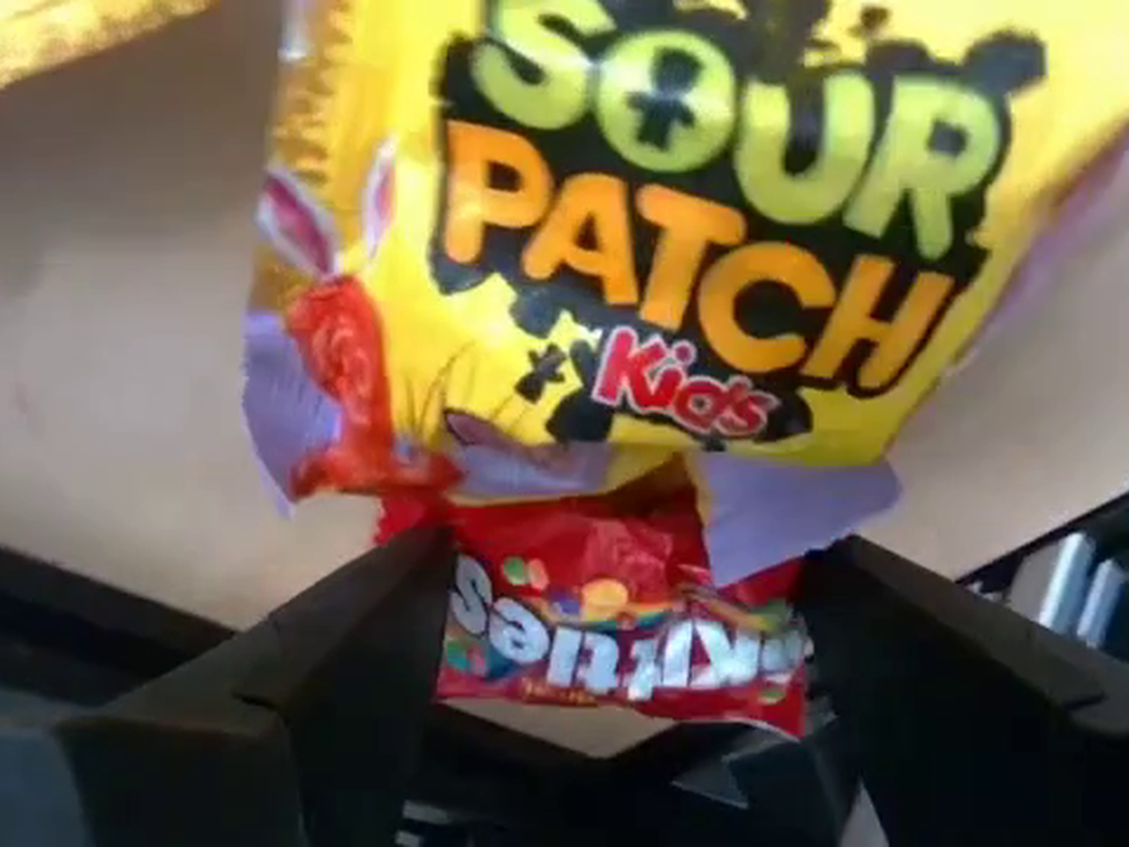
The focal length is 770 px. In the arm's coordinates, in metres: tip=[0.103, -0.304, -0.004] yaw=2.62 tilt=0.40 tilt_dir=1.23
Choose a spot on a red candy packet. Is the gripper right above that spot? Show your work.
Red candy packet: at (617, 634)
Where the gripper would land: (635, 563)
Error right in the picture ≈ -0.005 m
Error up in the picture ≈ 0.002 m
Picture right, in the arm's axes = (cos(yaw), sin(yaw)) = (cos(2.62), sin(2.62)) = (-0.867, 0.498)
Picture up, in the arm's axes = (-sin(yaw), cos(yaw)) = (-0.498, -0.867)
Move = error right × picture right + error up × picture up = -0.005 × (-0.867, 0.498) + 0.002 × (-0.498, -0.867) = (0.003, -0.004) m
Target = tip + move = (0.103, -0.304) + (0.003, -0.004) = (0.106, -0.308) m
Distance to move = √(0.003² + (-0.004)²) = 0.005 m
Lined up (within 0.02 m)? 0.005 < 0.02, so yes
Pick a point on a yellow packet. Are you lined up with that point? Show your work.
Yellow packet: at (751, 212)
Where the gripper would land: (635, 563)
Error right in the picture ≈ 0.002 m
Error up in the picture ≈ 0.062 m
Picture right, in the arm's axes = (cos(yaw), sin(yaw)) = (cos(2.62), sin(2.62)) = (-0.867, 0.498)
Picture up, in the arm's axes = (-sin(yaw), cos(yaw)) = (-0.498, -0.867)
Move = error right × picture right + error up × picture up = 0.002 × (-0.867, 0.498) + 0.062 × (-0.498, -0.867) = (-0.033, -0.053) m
Target = tip + move = (0.103, -0.304) + (-0.033, -0.053) = (0.070, -0.357) m
Distance to move = √((-0.033)² + (-0.053)²) = 0.062 m
Lined up (within 0.02 m)? 0.062 ≥ 0.02, so no
